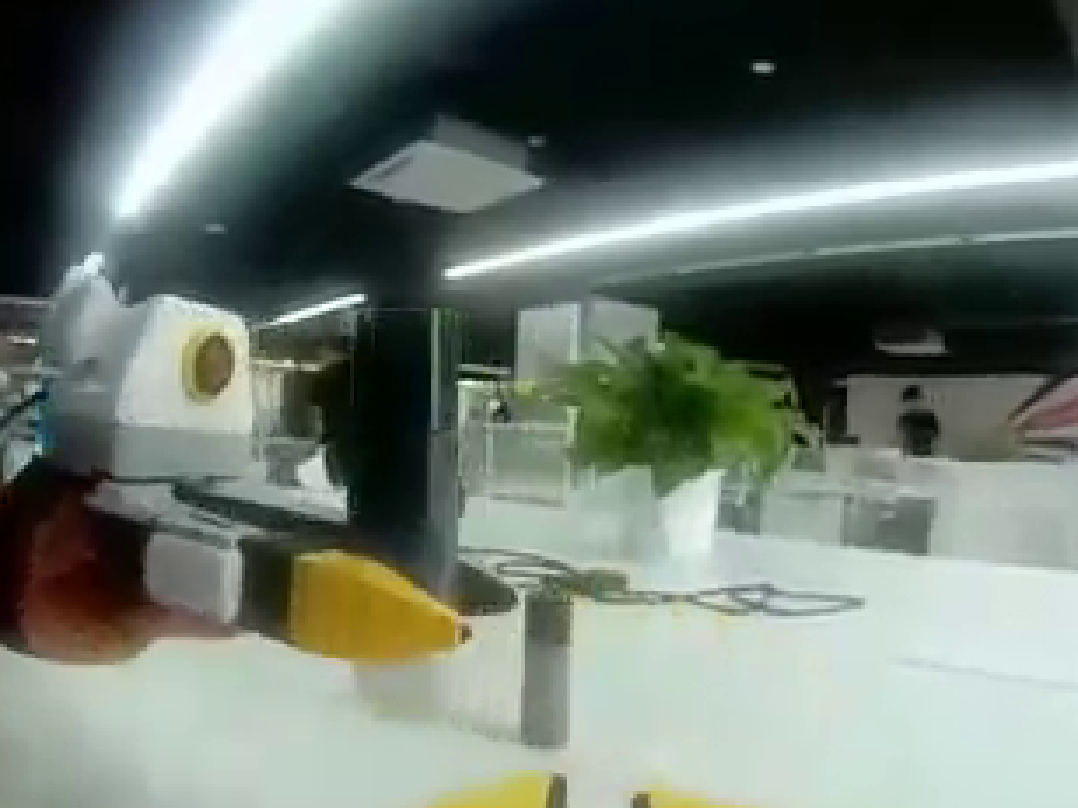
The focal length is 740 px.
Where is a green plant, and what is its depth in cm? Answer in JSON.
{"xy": [677, 407], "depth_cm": 98.2}
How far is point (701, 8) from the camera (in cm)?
270.6
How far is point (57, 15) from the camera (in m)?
2.19
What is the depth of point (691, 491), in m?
1.03
